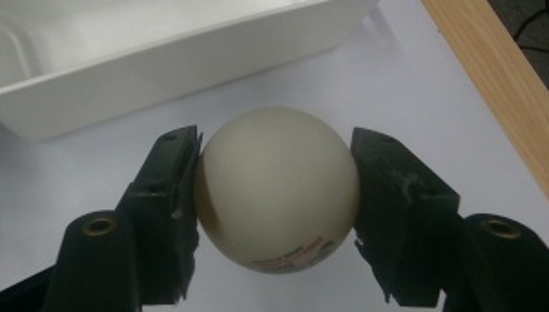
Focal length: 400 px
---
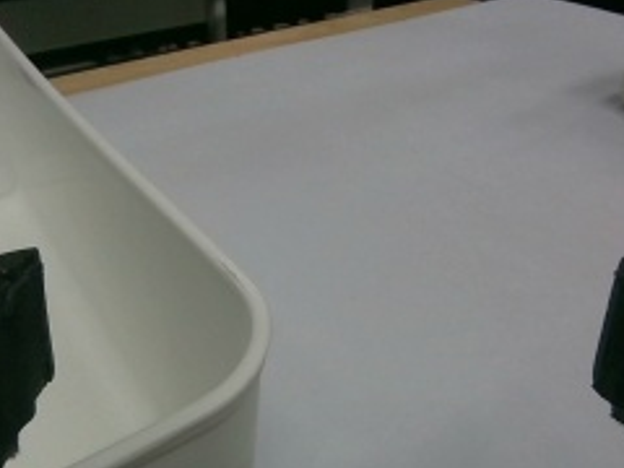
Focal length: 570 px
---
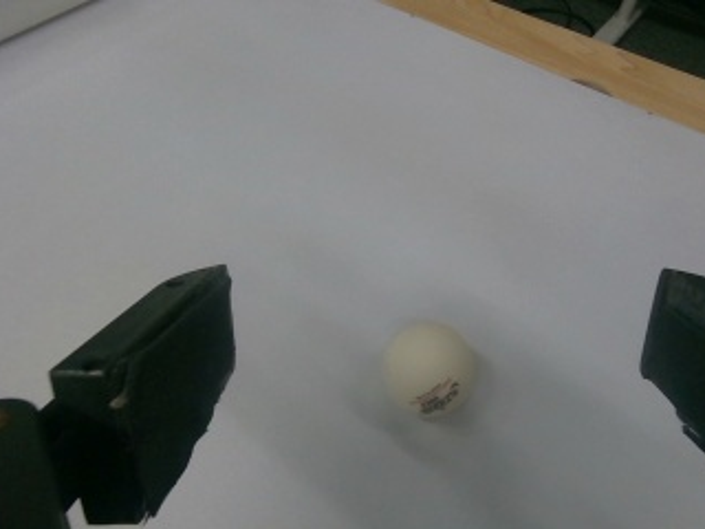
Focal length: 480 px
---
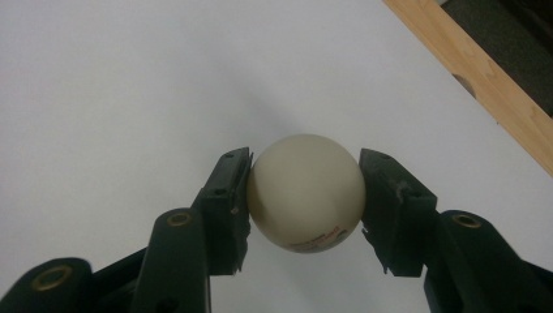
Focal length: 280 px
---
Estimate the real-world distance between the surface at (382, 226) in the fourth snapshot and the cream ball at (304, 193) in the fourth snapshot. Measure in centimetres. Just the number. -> 2.2
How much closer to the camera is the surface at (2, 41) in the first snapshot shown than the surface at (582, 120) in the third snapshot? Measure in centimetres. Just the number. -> 7.3
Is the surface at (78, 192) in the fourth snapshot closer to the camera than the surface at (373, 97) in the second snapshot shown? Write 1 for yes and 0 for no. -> 1
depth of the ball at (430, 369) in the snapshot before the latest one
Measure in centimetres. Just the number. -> 18.8
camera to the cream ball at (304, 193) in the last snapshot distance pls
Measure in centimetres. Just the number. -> 7.2
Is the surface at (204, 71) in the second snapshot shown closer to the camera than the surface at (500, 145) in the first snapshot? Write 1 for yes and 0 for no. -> 0
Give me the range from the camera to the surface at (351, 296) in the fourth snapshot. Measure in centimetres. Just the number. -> 22.4
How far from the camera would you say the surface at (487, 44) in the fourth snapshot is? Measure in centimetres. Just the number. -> 130.8
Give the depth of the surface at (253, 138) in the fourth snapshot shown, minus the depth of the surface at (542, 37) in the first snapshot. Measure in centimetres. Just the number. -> -107.5
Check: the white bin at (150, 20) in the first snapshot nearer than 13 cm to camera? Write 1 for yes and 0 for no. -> 0
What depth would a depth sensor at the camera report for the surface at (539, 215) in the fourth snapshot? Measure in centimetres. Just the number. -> 29.0
